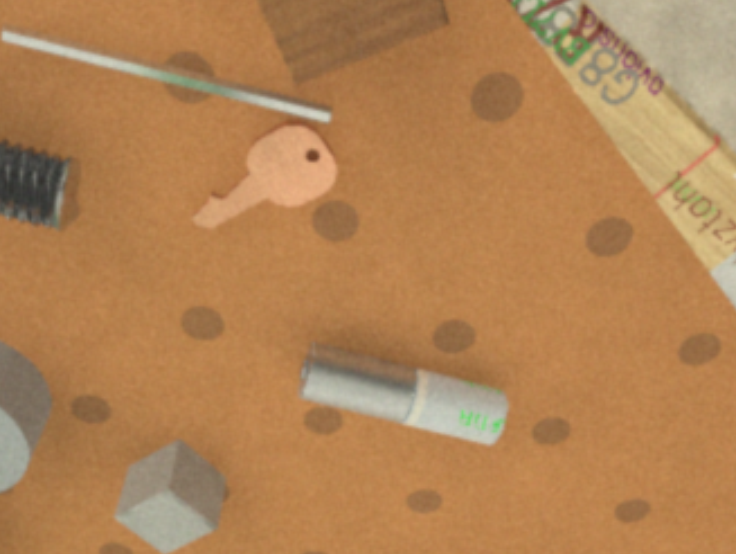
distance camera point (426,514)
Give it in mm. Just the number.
306
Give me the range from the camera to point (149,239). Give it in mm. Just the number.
235
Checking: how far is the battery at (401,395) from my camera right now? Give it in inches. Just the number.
9.8
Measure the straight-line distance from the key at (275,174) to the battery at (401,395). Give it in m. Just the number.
0.079
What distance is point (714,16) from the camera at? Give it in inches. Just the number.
32.9
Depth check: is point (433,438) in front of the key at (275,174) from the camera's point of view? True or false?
False
